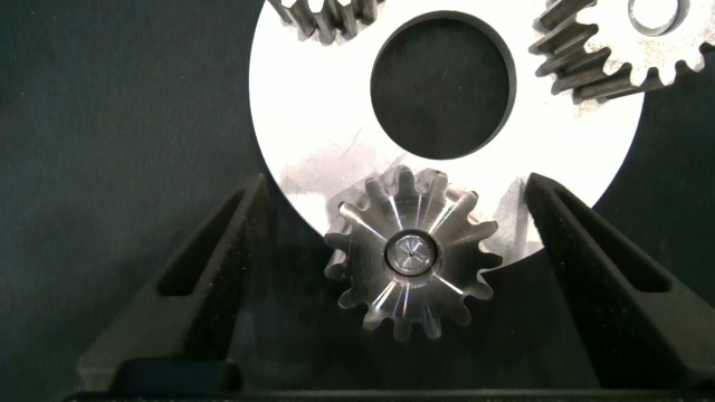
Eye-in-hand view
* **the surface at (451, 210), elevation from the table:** 3.3 centimetres
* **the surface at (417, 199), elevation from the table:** 3.2 centimetres
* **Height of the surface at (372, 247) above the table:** 3.4 centimetres
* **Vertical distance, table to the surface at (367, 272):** 3.4 centimetres
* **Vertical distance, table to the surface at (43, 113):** 0.0 centimetres
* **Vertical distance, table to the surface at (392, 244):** 3.4 centimetres
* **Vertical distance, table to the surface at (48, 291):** 0.0 centimetres
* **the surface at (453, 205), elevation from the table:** 3.2 centimetres
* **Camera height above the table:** 13.6 centimetres
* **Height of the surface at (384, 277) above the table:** 3.5 centimetres
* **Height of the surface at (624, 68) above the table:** 3.0 centimetres
